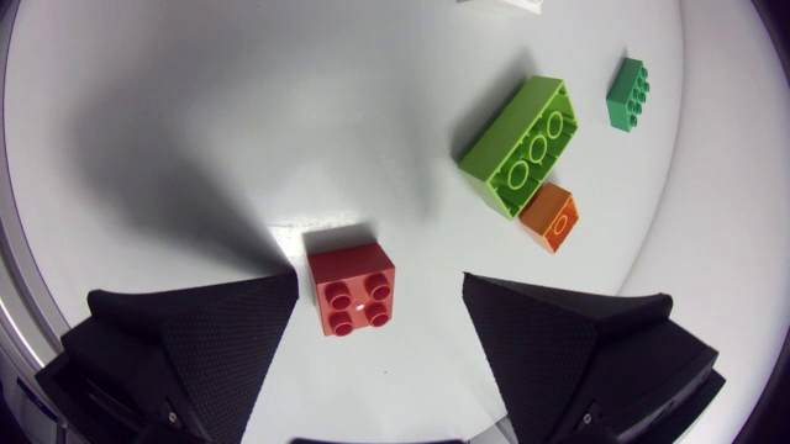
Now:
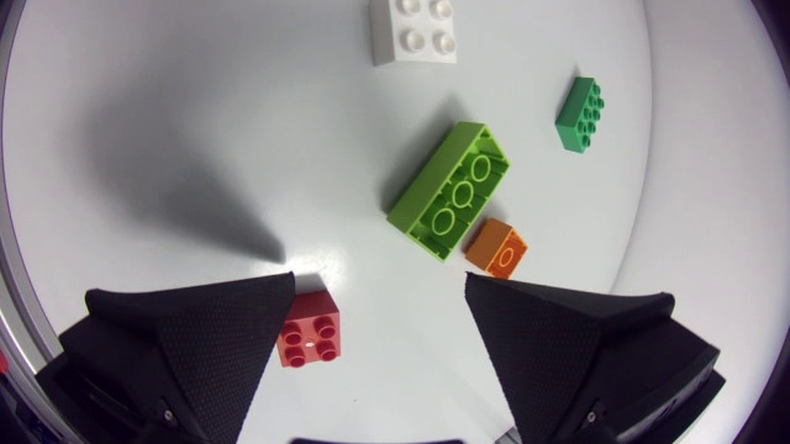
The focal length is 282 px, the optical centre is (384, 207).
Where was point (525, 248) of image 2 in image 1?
[576, 218]
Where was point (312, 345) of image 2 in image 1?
[362, 309]
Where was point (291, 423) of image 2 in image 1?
[314, 396]
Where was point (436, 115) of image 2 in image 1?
[510, 66]
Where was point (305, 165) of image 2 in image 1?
[377, 96]
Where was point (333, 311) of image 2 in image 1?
[388, 267]
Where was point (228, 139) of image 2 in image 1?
[290, 56]
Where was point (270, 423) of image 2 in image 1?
[292, 396]
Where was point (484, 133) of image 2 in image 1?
[561, 90]
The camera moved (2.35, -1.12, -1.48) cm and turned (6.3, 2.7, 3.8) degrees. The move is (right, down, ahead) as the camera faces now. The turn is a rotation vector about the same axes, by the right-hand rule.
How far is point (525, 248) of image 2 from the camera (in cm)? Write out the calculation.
Match in image 1: (576, 218)
Lens distortion: too large to triangulate
Estimated depth ≈ 16.8 cm
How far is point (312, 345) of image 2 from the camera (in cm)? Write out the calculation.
Match in image 1: (362, 309)
Lens distortion: too large to triangulate
Estimated depth ≈ 12.0 cm
